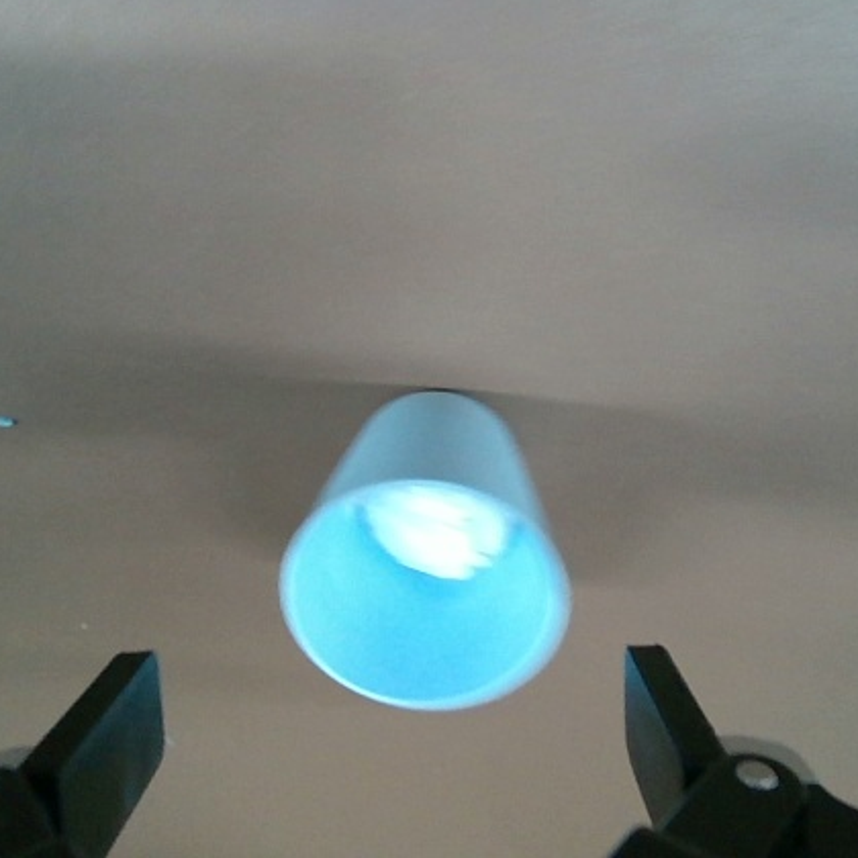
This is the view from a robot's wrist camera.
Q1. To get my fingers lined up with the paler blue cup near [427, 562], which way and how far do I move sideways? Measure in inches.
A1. 0.2 to the right

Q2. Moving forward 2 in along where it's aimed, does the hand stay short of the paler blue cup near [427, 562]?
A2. Yes

